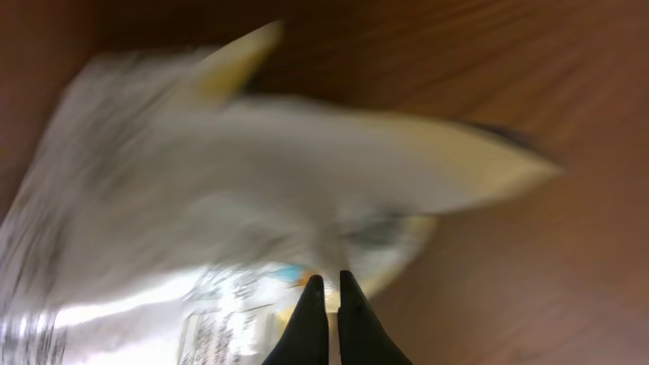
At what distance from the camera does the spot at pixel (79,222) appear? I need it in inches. 4.8 in
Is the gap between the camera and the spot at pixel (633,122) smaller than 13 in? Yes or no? Yes
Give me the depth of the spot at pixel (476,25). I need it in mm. 157 mm
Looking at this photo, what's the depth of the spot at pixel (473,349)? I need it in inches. 9.8 in
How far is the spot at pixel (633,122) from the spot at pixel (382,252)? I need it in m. 0.214 m
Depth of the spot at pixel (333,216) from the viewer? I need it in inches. 6.5 in
